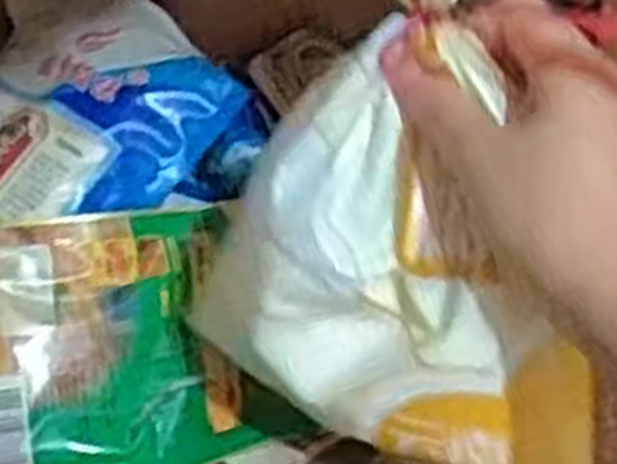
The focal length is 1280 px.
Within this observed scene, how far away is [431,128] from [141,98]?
0.200 m

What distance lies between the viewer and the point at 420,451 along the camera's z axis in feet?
1.467

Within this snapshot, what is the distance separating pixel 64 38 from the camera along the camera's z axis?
0.612 metres

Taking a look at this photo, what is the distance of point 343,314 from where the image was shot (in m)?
0.444

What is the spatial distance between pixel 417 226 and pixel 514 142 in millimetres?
54

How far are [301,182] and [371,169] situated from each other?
0.025 metres

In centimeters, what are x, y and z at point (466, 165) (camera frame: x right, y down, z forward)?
(4.8, -2.0, 39.3)

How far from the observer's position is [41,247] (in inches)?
21.80

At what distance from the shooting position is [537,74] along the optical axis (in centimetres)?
39.9

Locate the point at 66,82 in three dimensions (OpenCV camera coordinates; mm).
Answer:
(-113, -69, 587)

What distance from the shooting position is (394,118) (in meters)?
0.428

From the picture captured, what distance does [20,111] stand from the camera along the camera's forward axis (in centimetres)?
58.5

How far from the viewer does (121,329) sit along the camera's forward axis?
558 mm

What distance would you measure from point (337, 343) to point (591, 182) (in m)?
0.119

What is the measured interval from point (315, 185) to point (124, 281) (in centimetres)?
16.2

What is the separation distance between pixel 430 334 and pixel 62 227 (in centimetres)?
20.3

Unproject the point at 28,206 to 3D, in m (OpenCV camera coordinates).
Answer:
(-0.124, -0.011, 0.559)

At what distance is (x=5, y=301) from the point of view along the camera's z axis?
545 mm
